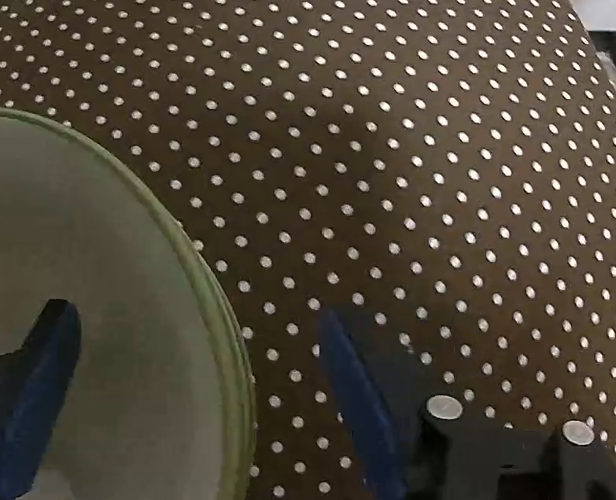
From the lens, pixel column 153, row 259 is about 8 cm away.
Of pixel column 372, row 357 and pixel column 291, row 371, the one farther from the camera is pixel column 291, row 371.
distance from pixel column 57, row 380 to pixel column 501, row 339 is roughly 16 cm
